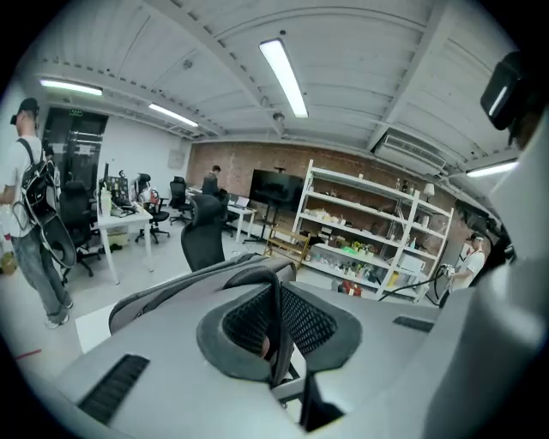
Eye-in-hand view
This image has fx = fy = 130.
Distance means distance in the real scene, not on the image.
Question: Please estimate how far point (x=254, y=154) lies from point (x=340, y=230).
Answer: approximately 2.90 metres

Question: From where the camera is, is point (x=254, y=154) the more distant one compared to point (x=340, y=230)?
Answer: yes

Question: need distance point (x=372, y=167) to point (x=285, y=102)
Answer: approximately 2.23 metres

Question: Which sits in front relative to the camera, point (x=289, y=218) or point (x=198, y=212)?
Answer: point (x=198, y=212)

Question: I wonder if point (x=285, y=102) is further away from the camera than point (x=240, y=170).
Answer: no

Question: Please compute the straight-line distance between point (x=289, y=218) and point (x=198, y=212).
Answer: approximately 2.58 metres

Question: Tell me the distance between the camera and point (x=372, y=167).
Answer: approximately 2.35 metres

